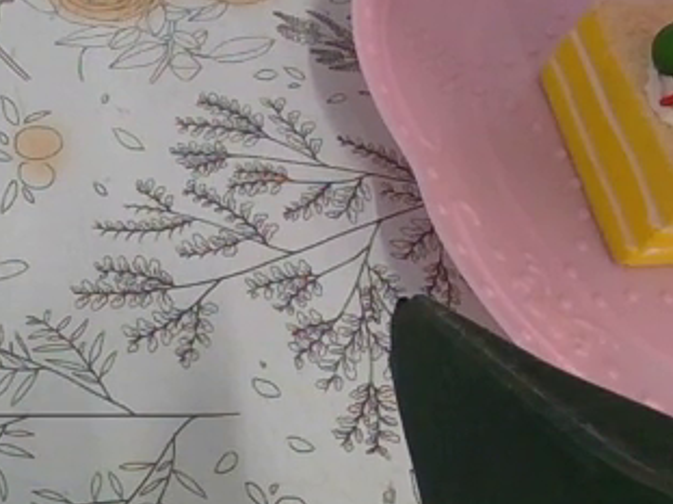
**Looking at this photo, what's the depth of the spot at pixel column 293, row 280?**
approx. 24.0 cm

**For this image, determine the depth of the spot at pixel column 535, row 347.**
approx. 22.4 cm

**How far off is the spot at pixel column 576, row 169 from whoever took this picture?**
approx. 27.4 cm

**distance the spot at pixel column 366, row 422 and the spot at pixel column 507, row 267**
approx. 5.3 cm

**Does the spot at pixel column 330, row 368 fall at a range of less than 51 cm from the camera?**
yes

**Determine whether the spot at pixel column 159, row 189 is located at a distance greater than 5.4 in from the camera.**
yes

